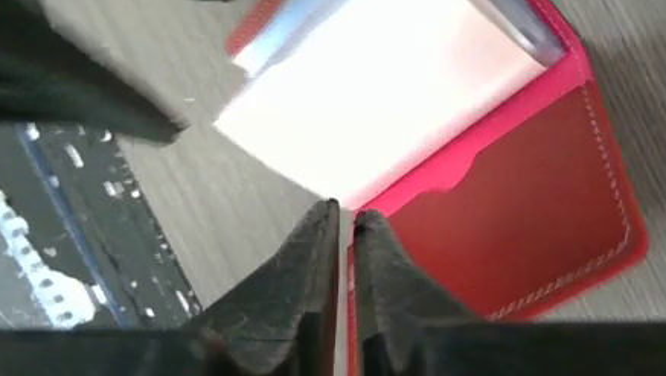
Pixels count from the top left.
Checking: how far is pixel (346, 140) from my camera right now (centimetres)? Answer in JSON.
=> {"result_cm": 21.0}
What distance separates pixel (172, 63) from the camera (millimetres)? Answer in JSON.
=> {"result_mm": 279}
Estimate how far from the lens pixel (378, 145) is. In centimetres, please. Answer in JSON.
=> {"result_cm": 20.9}
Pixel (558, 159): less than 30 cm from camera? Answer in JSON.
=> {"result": true}
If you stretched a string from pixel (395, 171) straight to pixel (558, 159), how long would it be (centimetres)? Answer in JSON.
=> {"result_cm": 5.2}
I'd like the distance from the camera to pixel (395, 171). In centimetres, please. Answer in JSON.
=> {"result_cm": 21.7}
